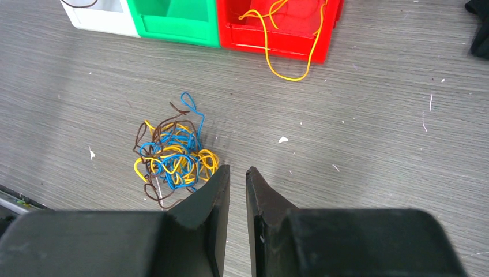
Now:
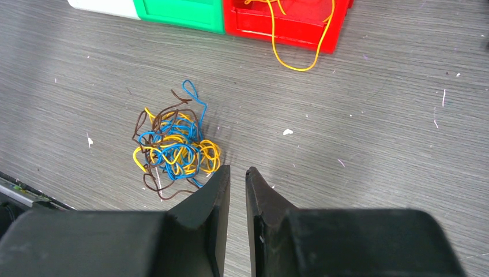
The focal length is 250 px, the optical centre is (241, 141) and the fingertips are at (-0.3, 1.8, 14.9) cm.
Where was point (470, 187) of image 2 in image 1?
[461, 187]
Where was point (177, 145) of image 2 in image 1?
[176, 155]
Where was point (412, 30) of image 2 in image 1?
[397, 40]
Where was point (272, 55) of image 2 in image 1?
[266, 66]
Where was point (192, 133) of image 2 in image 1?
[191, 143]
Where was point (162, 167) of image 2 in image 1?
[162, 176]
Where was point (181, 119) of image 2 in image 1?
[180, 130]
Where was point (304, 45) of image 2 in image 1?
[296, 57]
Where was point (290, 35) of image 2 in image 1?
[283, 47]
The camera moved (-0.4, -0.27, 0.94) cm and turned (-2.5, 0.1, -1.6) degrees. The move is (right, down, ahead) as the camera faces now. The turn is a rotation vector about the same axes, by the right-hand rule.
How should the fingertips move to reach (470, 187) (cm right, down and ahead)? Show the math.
Same point in image 1: (461, 187)
Lens distortion: small
Corrected for the turn = (461, 187) rotated by (2.5, -0.1, 1.6) degrees = (457, 182)
Parallax in x = 457 - 470 = -13 px
Pixels from centre = 457 - 241 = 216 px
Depth = (focal length · move right - pixels from centre · move ahead) / parallax = (250 · (-0.4) - 216 · 0.94) / (-13) = (-100 - 203.04) / (-13) = -303.04 / (-13) = 23.3 cm
Right of the camera ≈ 21.6 cm
Down from the camera ≈ 4.3 cm
Offset = (right, down, depth) - fingertips = (21.6, 4.3, 23.3) - (-0.3, 1.8, 14.9) = (21.9, 2.5, 8.4) cm
Between the fingers? no
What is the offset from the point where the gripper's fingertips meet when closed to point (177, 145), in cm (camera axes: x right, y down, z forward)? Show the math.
Same point in image 1: (176, 155)
Lens distortion: small
Corrected for the turn = (176, 155) rotated by (2.5, -0.1, 1.6) degrees = (175, 142)
Parallax in y = 142 - 145 = -3 px, too small to triangulate
Estimated depth ≈ 26.1 cm
Right of the camera = (x - centre x) · depth / focal length = (177 - 241) · 26.1 / 250 = -6.7 cm
Down from the camera = (y - centre y) · depth / focal length = (145 - 141) · 26.1 / 250 = 0.4 cm
Offset = (right, down, depth) - fingertips = (-6.7, 0.4, 26.1) - (-0.3, 1.8, 14.9) = (-6.4, -1.4, 11.2) cm
Between the fingers? no
